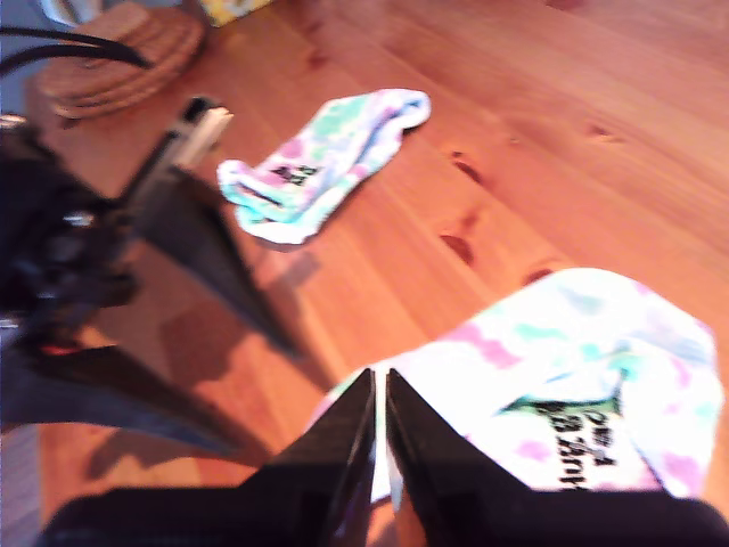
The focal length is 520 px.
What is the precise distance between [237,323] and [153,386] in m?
0.112

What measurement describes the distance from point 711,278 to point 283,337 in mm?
219

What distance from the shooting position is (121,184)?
1.553ft

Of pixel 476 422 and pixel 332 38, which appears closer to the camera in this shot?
pixel 476 422

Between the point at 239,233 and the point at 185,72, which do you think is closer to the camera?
the point at 239,233

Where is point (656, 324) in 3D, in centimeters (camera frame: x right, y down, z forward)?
(13.1, 2.4, 24.0)

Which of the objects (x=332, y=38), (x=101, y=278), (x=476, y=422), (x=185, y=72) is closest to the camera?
(x=101, y=278)

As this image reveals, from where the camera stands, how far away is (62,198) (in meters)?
0.194

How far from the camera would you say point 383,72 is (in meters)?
0.482

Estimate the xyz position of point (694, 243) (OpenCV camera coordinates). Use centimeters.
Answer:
(17.5, -1.6, 28.3)

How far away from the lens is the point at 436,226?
0.341m

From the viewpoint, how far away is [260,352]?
31.2 cm

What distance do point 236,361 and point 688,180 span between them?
29.1 cm

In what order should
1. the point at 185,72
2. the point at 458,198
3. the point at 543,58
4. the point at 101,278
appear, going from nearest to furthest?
the point at 101,278 → the point at 458,198 → the point at 543,58 → the point at 185,72

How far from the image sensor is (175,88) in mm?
573

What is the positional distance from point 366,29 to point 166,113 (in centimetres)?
22.5

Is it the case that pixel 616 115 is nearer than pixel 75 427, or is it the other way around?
pixel 75 427

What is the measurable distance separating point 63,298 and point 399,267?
187mm

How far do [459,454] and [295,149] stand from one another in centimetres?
35.4

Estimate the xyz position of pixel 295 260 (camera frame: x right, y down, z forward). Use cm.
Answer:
(-5.2, -0.9, 35.4)

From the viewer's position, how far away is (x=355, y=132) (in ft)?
1.295

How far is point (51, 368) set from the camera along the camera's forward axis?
0.634 ft

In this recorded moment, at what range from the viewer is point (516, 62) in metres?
0.436
